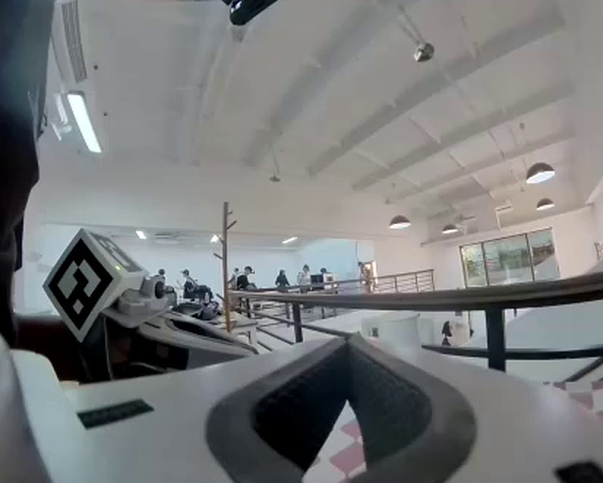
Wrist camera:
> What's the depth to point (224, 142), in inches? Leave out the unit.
153.9
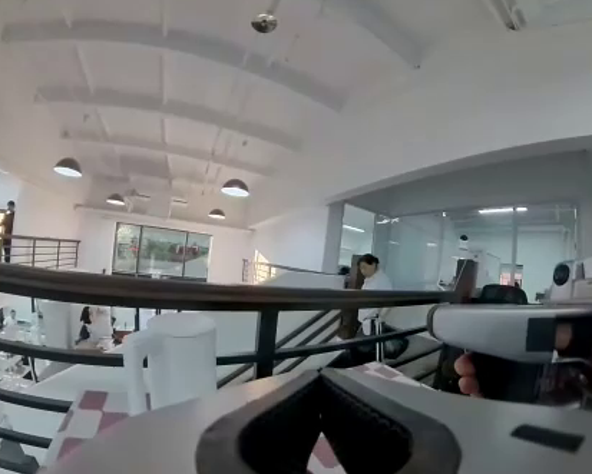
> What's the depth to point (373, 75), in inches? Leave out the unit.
100.0
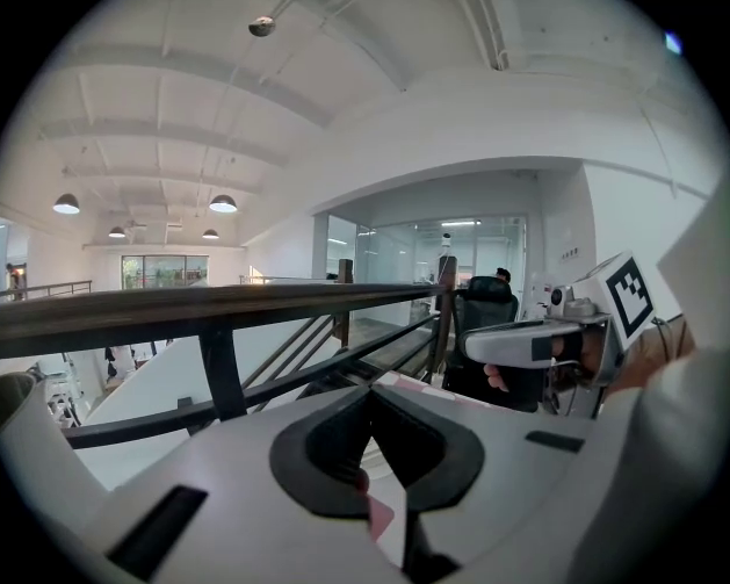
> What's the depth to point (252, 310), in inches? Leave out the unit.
11.1
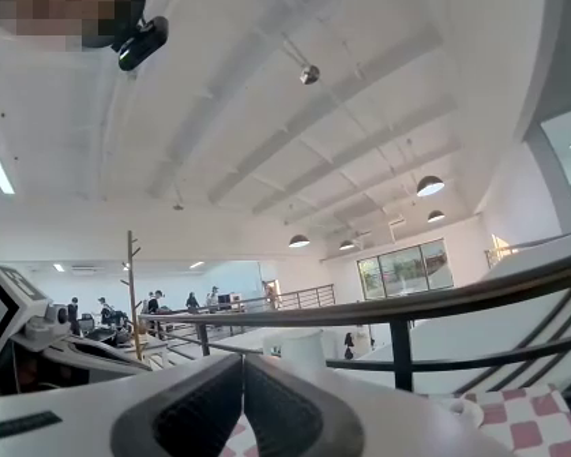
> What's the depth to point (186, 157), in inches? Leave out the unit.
126.2
